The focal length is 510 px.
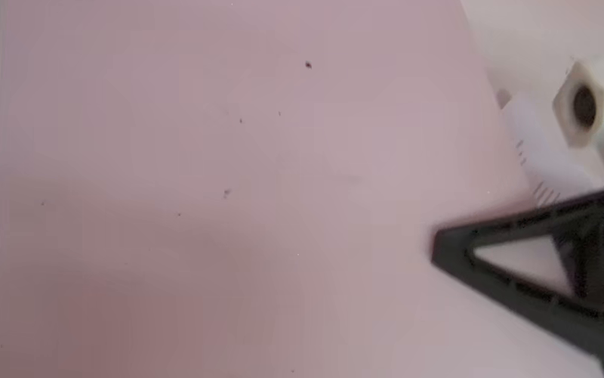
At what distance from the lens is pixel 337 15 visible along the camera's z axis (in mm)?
281

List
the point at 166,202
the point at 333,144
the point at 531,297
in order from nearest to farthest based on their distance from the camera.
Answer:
the point at 531,297, the point at 166,202, the point at 333,144

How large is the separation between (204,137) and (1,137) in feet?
0.296

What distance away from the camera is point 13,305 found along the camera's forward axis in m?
0.195

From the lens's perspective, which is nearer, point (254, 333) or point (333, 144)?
point (254, 333)

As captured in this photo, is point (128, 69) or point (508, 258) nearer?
point (508, 258)

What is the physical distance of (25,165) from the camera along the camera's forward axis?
0.220 m

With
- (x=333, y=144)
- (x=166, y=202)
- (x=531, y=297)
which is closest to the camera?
(x=531, y=297)

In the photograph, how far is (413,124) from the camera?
0.256 metres

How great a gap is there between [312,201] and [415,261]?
51 millimetres

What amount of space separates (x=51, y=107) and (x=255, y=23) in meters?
0.108

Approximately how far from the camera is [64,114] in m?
0.232

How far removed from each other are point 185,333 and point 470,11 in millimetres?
388

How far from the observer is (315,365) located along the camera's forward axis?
196mm

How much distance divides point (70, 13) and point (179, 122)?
0.084 metres

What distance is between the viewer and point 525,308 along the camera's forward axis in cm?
19.8

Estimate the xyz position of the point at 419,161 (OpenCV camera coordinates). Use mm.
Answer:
(55, -11, 246)

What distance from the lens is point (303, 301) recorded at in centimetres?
20.6

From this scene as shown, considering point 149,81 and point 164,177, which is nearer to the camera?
point 164,177

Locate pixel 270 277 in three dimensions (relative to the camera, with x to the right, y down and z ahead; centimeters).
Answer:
(-1.3, 3.5, 20.9)

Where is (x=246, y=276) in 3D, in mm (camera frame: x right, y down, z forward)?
(-23, 34, 208)

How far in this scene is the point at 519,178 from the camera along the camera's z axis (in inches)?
9.90

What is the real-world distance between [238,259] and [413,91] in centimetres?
12.4
